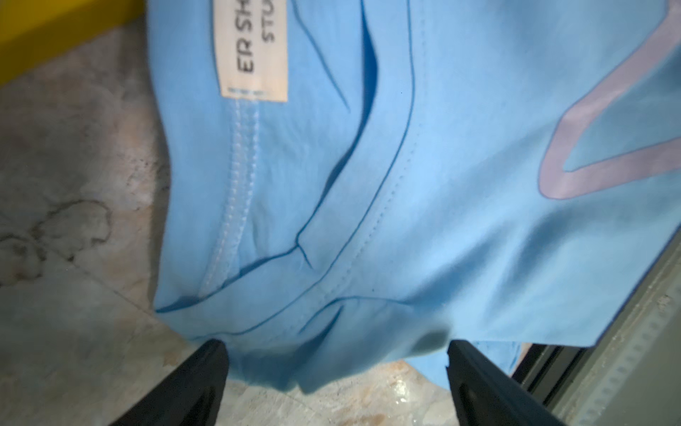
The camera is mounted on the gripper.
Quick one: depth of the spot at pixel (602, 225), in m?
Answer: The depth is 0.115 m.
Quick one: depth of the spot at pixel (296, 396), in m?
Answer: The depth is 0.126 m.
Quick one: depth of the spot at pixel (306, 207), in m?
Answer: The depth is 0.087 m.
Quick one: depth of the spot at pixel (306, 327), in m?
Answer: The depth is 0.108 m.
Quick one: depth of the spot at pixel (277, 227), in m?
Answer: The depth is 0.089 m.
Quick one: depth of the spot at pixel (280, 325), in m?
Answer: The depth is 0.103 m.
